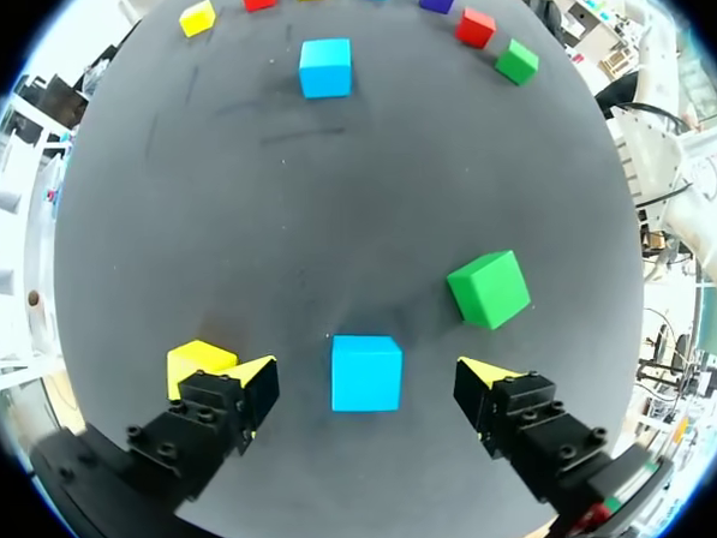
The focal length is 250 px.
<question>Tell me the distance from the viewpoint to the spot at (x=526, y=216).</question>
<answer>Approx. 14.1 cm.</answer>
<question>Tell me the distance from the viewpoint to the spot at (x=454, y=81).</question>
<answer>Approx. 14.4 cm.</answer>
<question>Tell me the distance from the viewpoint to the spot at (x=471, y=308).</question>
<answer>Approx. 11.8 cm.</answer>
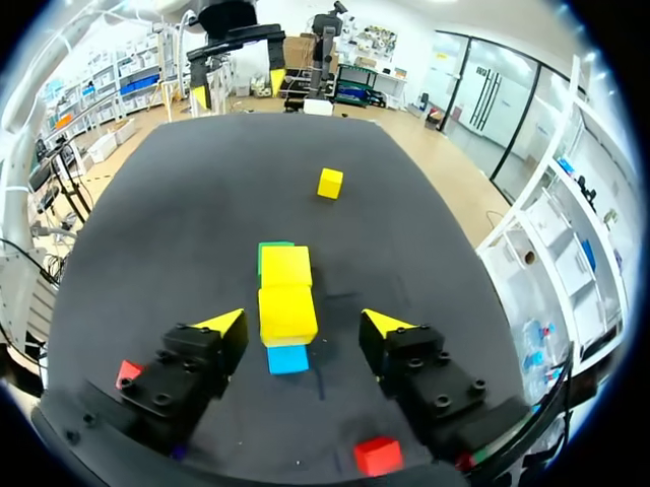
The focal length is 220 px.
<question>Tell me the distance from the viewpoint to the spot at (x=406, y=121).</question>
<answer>Approx. 324.2 cm.</answer>
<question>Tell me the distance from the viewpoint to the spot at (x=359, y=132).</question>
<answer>Approx. 50.7 cm.</answer>
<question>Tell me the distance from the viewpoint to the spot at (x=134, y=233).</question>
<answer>Approx. 22.5 cm.</answer>
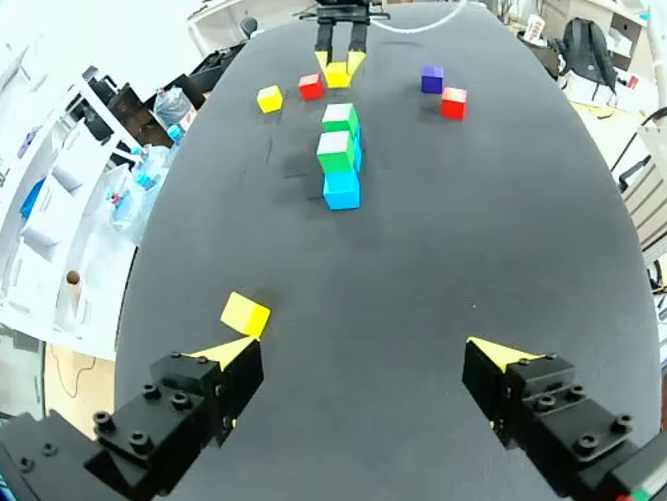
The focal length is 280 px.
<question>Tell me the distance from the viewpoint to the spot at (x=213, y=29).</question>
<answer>Approx. 220.2 cm.</answer>
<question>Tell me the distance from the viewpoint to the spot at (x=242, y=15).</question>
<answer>Approx. 228.8 cm.</answer>
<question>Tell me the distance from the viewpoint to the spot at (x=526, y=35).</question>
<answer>Approx. 109.4 cm.</answer>
